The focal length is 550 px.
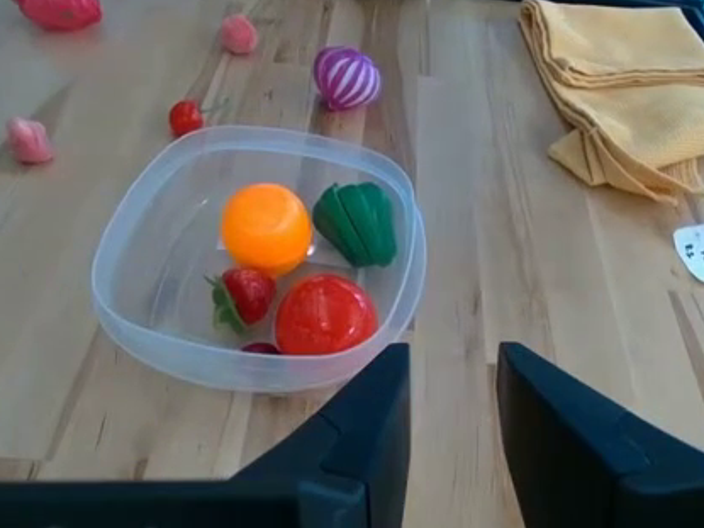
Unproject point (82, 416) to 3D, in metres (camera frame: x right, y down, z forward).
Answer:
(-0.135, 0.078, 0.291)

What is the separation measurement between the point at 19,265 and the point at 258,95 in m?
0.220

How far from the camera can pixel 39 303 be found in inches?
13.03

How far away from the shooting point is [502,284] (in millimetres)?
359

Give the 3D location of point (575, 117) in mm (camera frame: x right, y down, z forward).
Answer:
(192, -125, 455)

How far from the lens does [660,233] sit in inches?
15.63

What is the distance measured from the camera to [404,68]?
1.670 feet

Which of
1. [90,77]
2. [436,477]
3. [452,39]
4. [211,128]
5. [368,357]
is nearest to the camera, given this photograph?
[436,477]

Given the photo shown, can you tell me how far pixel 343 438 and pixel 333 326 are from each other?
0.719 feet

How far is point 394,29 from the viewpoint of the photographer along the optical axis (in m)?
0.551

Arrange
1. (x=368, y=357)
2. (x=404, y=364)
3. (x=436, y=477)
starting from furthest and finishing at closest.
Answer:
(x=368, y=357) → (x=436, y=477) → (x=404, y=364)

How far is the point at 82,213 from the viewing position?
37.4 cm

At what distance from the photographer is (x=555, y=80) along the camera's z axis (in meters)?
0.501

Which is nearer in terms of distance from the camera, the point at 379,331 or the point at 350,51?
the point at 379,331

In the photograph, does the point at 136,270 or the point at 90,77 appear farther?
the point at 90,77

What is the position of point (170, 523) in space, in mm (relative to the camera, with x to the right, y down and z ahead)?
(-12, 17, 36)

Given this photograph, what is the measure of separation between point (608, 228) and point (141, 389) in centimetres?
33.1

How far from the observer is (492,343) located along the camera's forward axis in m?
0.329

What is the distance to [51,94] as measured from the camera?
0.447m

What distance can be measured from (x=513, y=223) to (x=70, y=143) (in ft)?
1.061

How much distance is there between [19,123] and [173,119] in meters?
0.096

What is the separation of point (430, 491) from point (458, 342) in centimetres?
9.1
